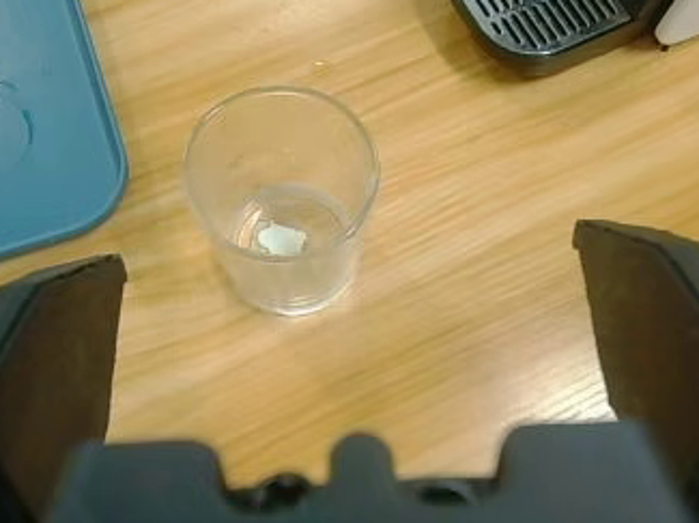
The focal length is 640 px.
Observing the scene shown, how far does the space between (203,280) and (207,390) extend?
0.174 ft

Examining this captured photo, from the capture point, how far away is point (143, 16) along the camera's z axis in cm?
35.6

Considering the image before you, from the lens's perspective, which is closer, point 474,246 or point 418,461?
point 418,461

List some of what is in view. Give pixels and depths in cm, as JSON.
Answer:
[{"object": "cup", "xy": [280, 196], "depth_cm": 32.3}]

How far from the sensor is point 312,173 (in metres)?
0.33

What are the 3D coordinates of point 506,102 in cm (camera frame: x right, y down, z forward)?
(8.4, -8.4, 34.8)

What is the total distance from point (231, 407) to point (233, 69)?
0.587ft

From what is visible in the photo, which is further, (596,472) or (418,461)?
(418,461)

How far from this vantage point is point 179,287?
303 mm

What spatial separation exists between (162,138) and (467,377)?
0.19 metres

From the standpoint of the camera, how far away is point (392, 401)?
0.29m

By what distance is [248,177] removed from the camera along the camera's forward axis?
0.32m

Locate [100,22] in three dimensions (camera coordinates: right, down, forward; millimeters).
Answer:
(-135, -128, 353)

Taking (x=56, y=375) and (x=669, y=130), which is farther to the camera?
(x=669, y=130)

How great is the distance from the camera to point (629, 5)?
0.34 metres

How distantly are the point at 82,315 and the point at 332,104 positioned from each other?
0.16 meters

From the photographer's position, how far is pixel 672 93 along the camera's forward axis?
0.35m

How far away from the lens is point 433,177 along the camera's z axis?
330mm
